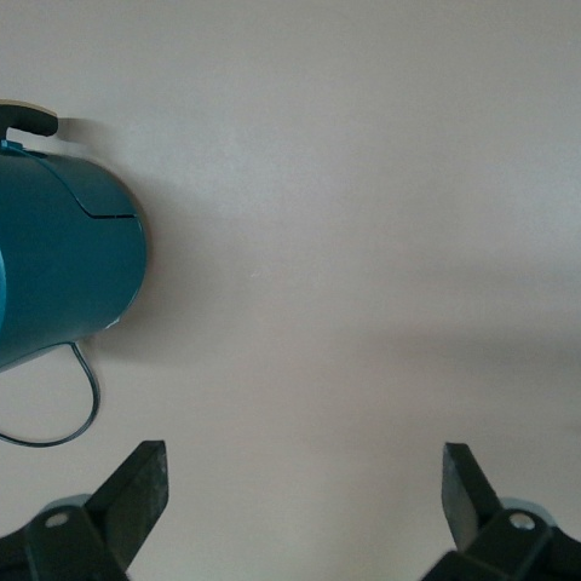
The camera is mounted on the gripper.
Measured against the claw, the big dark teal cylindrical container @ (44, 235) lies left.
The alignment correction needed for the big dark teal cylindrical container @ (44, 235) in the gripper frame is 24 centimeters to the left and 9 centimeters up.
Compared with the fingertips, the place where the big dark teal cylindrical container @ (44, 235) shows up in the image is higher.
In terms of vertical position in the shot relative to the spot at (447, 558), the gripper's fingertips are further up.
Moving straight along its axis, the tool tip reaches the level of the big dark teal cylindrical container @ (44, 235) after 25 centimeters.
